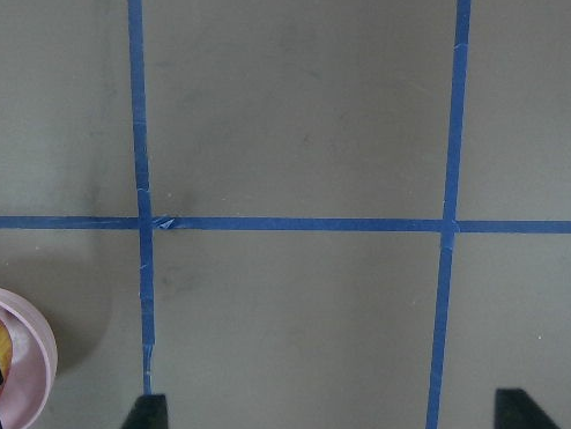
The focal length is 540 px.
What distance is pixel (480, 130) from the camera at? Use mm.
~401 mm

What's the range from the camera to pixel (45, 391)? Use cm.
~38.3 cm

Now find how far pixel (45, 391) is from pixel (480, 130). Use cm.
~36.9 cm

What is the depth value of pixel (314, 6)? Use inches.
~15.0 in

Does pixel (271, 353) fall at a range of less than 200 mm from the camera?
no

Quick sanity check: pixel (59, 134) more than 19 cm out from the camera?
yes

